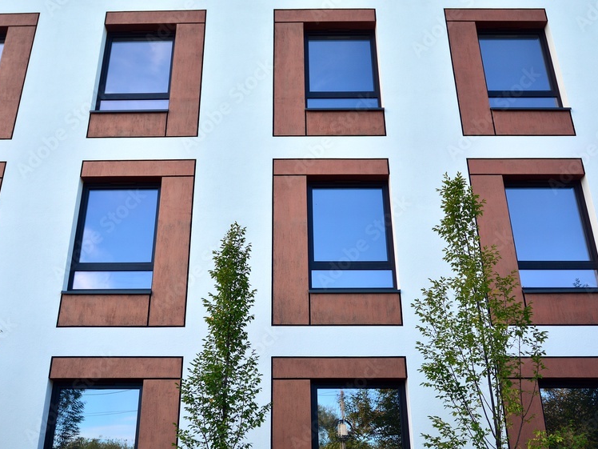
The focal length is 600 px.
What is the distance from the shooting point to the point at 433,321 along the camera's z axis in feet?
27.0

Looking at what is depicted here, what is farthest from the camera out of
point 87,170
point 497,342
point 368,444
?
point 87,170

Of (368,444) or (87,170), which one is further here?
(87,170)

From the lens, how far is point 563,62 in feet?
38.5

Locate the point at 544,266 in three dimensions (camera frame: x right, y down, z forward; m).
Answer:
(4.10, 0.70, 10.31)

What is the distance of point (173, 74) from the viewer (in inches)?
453

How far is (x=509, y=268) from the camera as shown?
10.0 meters

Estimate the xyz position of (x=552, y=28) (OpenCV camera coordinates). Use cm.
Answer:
(499, -386, 1212)

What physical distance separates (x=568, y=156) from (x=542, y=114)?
938 mm

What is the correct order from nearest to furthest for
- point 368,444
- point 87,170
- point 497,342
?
point 497,342 < point 368,444 < point 87,170

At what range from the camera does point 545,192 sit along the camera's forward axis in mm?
11011

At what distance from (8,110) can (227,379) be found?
6.99m

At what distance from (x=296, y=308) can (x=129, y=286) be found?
282 cm

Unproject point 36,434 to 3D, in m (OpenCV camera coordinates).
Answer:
(-3.84, 3.08, 8.70)

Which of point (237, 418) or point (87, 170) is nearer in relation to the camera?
point (237, 418)

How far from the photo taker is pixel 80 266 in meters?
10.2

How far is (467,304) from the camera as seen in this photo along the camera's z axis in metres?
7.98

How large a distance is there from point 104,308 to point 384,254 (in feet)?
15.5

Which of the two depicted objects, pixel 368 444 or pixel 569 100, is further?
pixel 569 100

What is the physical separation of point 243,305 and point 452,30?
24.0 ft

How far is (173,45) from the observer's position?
39.2ft

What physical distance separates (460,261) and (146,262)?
515cm

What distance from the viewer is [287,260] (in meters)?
9.99
